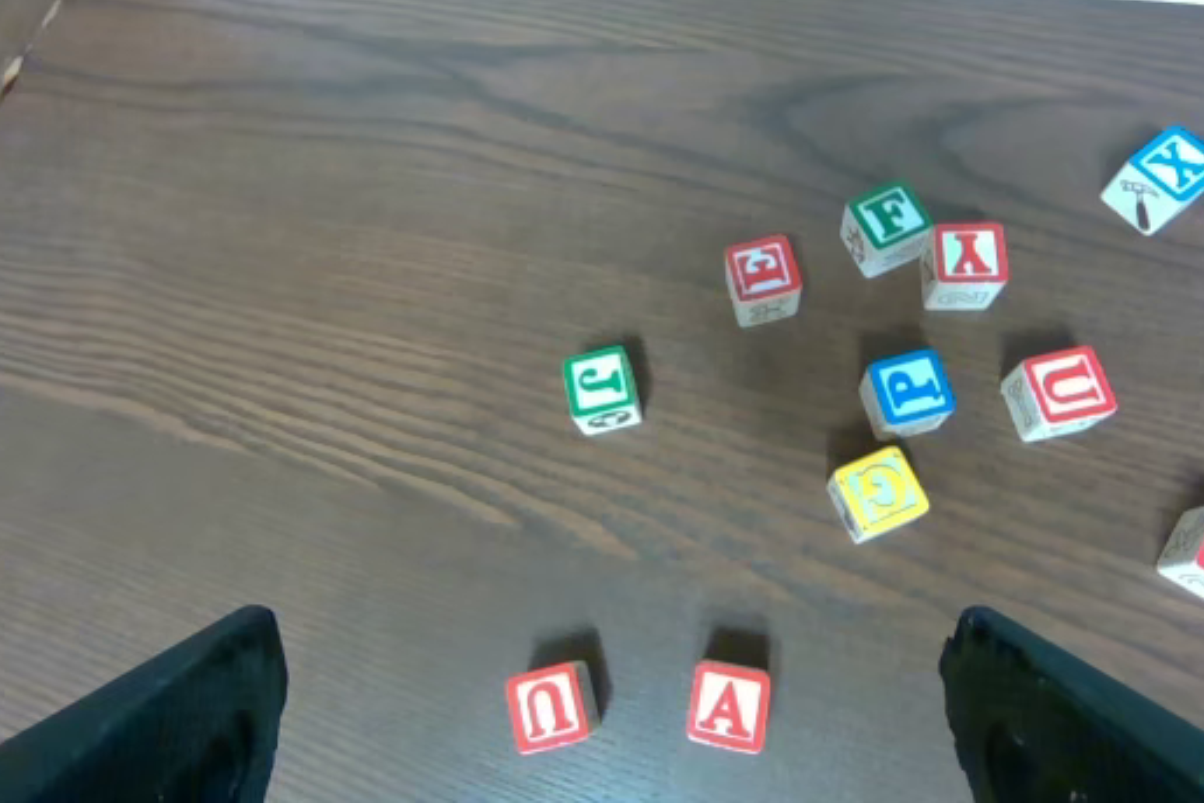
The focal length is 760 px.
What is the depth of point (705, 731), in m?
0.30
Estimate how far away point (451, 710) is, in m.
0.35
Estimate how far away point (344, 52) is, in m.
0.49
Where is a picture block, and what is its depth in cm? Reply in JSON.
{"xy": [766, 285], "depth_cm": 35.4}
